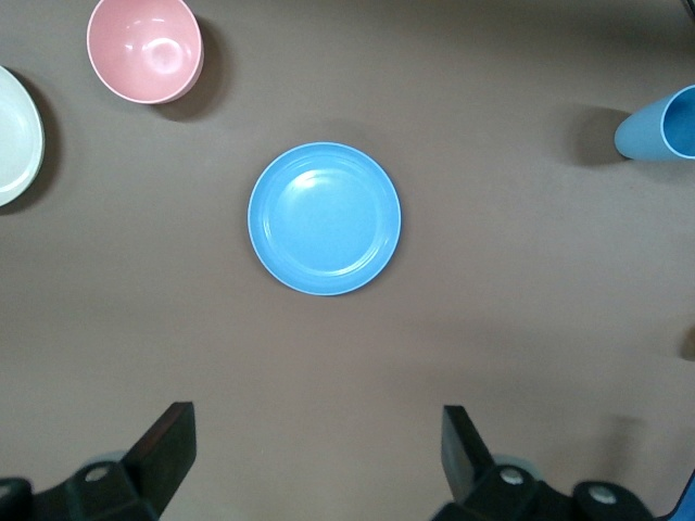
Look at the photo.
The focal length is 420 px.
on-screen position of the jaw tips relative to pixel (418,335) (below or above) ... Below.
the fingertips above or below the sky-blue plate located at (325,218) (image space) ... Below.
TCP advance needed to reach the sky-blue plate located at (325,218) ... 0.408 meters.
